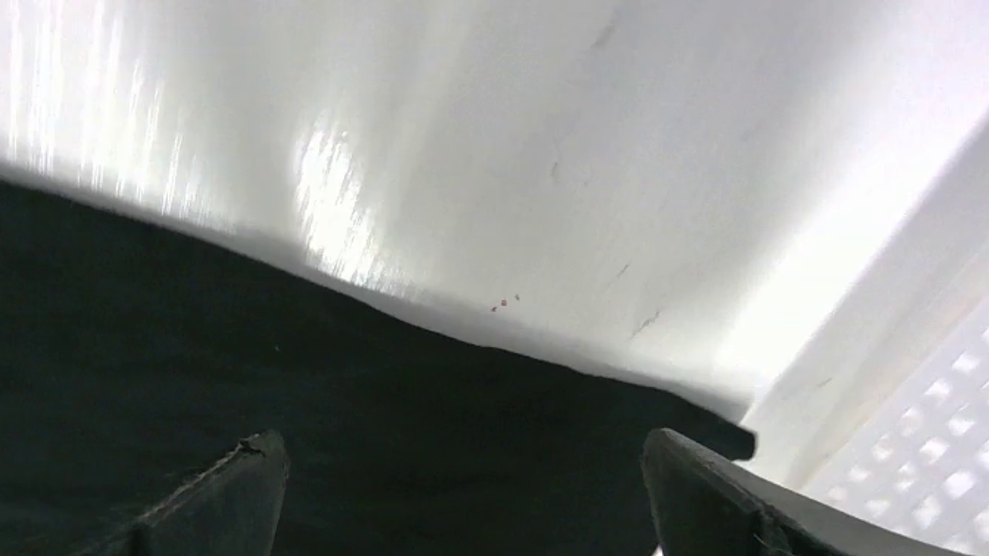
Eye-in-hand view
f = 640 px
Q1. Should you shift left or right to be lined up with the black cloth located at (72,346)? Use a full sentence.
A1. The side of the gripper that the black cloth located at (72,346) is on is the left.

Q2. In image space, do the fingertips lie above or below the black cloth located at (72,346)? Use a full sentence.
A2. In the picture, the fingertips are below the black cloth located at (72,346).

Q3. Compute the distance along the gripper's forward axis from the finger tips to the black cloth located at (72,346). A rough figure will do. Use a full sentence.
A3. Looking down the gripper's axis, the fingertips are behind the black cloth located at (72,346) by 3 centimeters.

